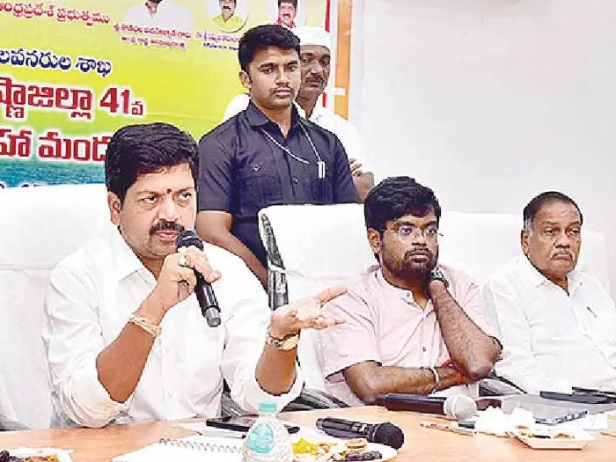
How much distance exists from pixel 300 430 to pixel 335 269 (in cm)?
123

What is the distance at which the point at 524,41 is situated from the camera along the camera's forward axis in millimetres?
5138

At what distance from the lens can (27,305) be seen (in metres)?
2.79

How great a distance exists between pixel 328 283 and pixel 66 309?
0.98 meters

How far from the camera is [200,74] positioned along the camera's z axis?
4369 mm

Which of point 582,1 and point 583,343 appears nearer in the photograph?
point 583,343

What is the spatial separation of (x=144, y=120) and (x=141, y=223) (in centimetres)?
189

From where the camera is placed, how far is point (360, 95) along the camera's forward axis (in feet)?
15.4

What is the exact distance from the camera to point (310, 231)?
3.25 metres

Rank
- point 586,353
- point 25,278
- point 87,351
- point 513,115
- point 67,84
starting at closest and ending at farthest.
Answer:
1. point 87,351
2. point 25,278
3. point 586,353
4. point 67,84
5. point 513,115

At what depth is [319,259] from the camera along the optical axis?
3.24m

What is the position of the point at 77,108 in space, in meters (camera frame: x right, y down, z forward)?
(-0.79, -0.42, 4.10)

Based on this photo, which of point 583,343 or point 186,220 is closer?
point 186,220

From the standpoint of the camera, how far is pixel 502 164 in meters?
5.12

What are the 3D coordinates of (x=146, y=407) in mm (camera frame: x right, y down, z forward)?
(-331, 363, 2448)

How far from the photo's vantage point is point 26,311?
9.13ft

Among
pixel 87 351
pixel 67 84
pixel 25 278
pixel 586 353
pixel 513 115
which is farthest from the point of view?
pixel 513 115

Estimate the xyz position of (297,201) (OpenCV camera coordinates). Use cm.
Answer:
(-3, -9, 368)

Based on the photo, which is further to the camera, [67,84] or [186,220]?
[67,84]

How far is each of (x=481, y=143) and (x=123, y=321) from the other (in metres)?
2.88

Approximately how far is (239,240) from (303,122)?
47cm

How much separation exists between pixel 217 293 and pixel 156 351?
7.4 inches

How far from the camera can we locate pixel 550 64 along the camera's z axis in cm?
522
